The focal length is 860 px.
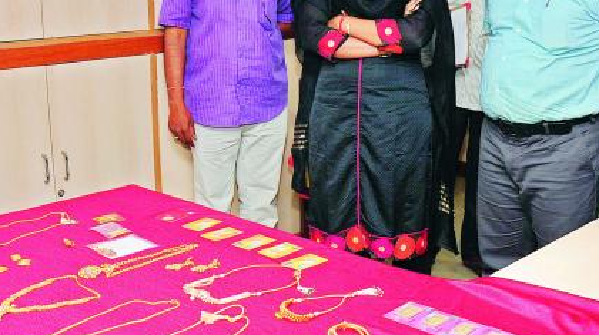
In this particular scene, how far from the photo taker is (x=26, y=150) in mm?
2926

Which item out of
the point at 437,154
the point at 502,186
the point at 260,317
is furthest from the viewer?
the point at 437,154

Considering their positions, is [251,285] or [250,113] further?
[250,113]

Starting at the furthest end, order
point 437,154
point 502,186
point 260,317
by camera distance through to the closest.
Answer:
point 437,154, point 502,186, point 260,317

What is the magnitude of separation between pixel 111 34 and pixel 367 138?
1002mm

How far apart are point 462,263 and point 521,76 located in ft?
4.62

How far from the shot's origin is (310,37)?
3049mm

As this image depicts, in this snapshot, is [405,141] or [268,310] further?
[405,141]

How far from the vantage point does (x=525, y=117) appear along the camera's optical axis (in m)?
2.54

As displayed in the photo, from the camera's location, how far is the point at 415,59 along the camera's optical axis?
10.1 feet

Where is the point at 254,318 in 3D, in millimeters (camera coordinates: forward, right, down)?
(1463, -77, 258)

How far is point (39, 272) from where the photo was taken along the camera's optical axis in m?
1.69

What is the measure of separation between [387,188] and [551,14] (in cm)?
88

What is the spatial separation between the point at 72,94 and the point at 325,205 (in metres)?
0.99

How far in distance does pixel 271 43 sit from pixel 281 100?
24 centimetres

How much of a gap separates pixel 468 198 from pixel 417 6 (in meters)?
0.98

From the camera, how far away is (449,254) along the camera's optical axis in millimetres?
3915

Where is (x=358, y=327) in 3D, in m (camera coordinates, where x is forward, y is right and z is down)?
(1.42, 0.10, 0.26)

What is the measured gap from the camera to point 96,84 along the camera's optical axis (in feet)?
10.1

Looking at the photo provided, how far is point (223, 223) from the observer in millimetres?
2006

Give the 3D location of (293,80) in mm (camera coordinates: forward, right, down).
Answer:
(3794, -28, -384)

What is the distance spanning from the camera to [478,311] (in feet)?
4.88

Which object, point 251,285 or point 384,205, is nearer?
point 251,285
